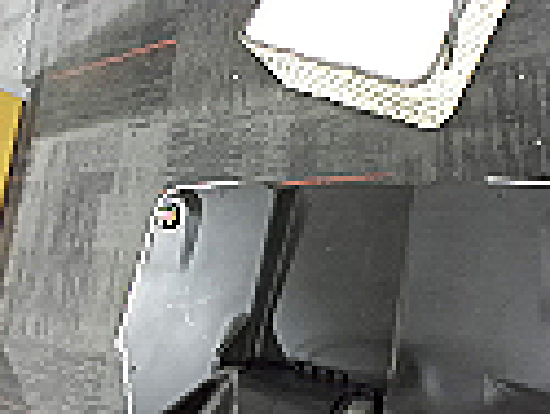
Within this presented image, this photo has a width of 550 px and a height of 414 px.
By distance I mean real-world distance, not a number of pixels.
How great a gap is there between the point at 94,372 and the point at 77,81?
92.9 centimetres

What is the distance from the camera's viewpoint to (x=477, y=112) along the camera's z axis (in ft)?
2.193

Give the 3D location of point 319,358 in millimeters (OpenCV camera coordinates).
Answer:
(54, 184, 460)

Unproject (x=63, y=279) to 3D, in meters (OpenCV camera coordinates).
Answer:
(-0.621, 0.215, 1.168)

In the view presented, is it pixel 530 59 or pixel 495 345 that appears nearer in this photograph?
pixel 495 345

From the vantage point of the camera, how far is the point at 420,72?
21.68 inches

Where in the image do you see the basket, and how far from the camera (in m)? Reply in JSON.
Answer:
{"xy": [380, 50], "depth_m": 0.595}

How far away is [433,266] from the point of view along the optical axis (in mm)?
393

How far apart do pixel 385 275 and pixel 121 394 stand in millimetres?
818

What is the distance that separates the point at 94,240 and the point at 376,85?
0.901 m

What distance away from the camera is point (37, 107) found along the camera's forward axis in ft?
4.703

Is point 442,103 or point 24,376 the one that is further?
point 24,376

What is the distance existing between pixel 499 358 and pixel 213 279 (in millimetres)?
353

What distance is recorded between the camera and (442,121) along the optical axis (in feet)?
2.210

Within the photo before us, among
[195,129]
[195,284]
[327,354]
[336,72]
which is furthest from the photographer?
[195,129]

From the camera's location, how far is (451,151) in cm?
67.9

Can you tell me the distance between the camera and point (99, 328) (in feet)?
3.454

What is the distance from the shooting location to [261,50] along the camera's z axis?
0.744 metres
